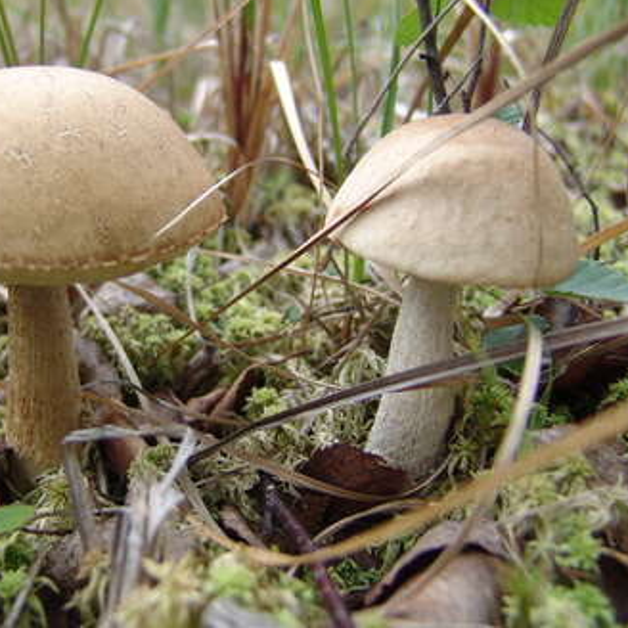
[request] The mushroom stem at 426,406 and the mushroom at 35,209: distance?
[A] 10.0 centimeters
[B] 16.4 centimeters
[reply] A
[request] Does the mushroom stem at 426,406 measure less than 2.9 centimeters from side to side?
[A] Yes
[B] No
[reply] A
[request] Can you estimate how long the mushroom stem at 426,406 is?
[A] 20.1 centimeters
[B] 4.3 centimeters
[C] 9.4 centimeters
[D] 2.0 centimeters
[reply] B
